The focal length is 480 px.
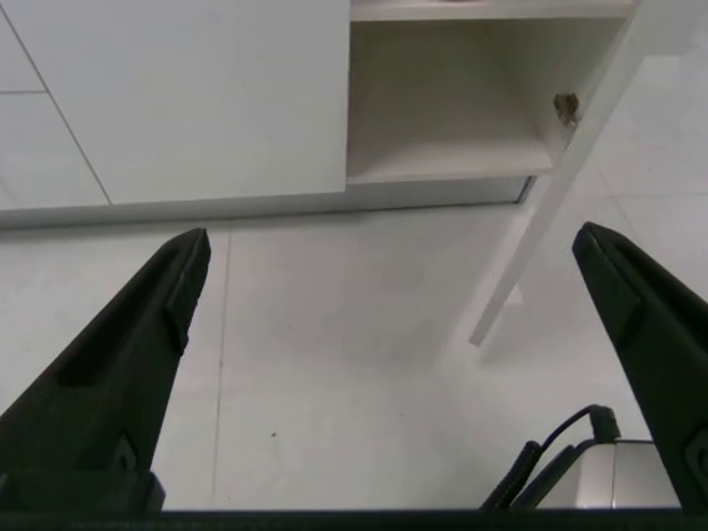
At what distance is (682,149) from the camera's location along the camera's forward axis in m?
1.061

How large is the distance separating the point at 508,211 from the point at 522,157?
173mm

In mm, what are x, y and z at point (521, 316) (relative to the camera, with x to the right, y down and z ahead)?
(272, 83, 781)

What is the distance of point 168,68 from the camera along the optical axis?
1.964ft

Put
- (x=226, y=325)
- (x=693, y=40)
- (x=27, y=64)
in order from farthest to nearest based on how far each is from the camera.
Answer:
(x=693, y=40), (x=226, y=325), (x=27, y=64)

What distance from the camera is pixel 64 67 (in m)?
0.589

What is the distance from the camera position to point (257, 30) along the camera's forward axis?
0.571 m

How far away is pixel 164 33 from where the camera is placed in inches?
22.25

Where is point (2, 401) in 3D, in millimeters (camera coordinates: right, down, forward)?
(-491, 191, 675)

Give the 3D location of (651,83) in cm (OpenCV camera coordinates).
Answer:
(75.6, -46.3, 121.7)

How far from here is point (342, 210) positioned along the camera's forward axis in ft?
2.960

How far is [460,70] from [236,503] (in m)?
0.809

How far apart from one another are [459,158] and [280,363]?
0.418 metres

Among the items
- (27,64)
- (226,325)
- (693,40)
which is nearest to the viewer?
(27,64)

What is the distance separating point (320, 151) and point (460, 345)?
0.364 m

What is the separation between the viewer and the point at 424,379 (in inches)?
27.94

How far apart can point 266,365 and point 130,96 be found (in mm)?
407

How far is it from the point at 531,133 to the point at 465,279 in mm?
265

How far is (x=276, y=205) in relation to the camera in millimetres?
867

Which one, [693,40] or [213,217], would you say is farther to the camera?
[693,40]

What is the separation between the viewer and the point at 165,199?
0.763 metres

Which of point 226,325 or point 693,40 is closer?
point 226,325

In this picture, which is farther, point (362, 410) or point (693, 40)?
point (693, 40)
